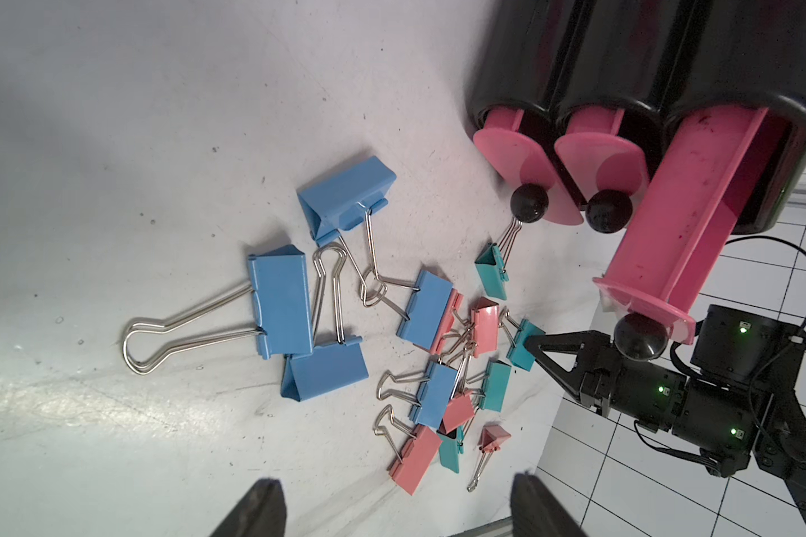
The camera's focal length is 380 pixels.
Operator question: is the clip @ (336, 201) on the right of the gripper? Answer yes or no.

No

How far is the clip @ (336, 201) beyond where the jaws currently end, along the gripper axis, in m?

0.127 m

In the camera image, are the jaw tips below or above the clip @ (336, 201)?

Below

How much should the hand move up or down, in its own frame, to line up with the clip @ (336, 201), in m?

0.033 m up

